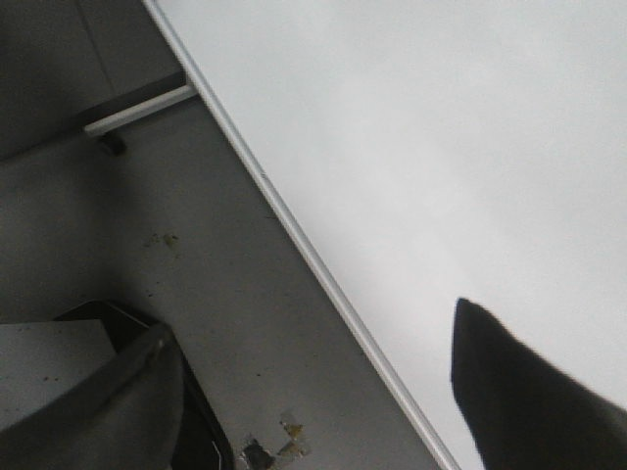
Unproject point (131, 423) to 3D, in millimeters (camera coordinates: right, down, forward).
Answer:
(-32, 35, 86)

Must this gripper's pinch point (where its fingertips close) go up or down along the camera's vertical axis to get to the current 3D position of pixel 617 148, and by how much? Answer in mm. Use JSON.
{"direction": "up", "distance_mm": 77}

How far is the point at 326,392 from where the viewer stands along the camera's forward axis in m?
1.071

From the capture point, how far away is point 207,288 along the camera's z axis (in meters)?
1.137

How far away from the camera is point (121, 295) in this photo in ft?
3.634

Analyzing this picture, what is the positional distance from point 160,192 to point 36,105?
32.3 centimetres

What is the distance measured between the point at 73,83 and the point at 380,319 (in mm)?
929

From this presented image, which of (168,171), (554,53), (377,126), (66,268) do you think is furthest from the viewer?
(168,171)

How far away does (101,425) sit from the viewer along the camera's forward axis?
0.075m

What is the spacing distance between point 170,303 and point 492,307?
887mm

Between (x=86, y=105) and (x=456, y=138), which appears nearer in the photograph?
(x=456, y=138)

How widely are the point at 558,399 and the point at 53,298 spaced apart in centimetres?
118.8

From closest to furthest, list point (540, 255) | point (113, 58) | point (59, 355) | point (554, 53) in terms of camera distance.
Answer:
point (554, 53), point (540, 255), point (59, 355), point (113, 58)

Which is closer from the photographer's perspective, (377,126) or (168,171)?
(377,126)

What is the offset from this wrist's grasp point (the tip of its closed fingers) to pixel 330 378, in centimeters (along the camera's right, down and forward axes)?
(4.2, 31.4, 96.7)

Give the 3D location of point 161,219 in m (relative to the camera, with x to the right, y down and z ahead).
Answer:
(-0.368, -0.010, 1.191)

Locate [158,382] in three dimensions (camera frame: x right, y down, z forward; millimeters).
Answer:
(-31, 32, 97)

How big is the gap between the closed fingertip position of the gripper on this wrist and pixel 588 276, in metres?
0.265

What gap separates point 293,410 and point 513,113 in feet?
2.897

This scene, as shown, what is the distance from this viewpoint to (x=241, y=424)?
3.366 ft

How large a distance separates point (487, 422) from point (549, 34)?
283 mm

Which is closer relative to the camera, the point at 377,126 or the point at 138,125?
the point at 377,126

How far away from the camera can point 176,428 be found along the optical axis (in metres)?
0.108

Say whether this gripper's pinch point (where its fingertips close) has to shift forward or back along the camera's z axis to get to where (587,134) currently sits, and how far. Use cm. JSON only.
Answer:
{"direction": "forward", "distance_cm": 18.3}

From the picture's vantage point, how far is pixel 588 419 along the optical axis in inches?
2.75

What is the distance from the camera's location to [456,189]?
36.4 centimetres

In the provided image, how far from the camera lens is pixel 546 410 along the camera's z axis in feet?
0.242
